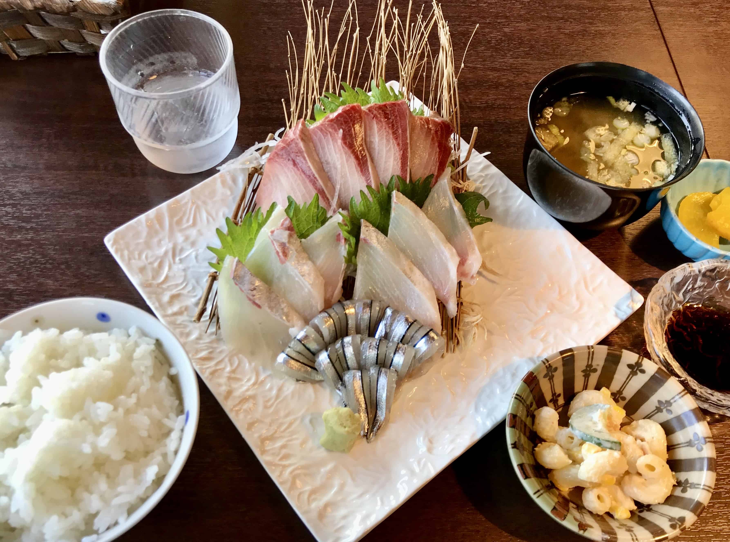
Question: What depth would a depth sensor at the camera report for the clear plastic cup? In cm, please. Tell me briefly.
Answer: Looks like 42.6 cm.

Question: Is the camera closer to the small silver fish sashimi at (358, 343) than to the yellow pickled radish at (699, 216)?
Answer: yes

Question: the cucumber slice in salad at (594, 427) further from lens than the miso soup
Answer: no

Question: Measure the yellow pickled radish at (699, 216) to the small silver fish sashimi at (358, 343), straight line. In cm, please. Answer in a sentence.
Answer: They're about 21.3 cm apart.

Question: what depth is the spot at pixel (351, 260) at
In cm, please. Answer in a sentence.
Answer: It's roughly 37.2 cm from the lens.

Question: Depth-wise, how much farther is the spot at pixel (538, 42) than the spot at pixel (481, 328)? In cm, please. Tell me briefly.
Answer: 14.2 cm, approximately.

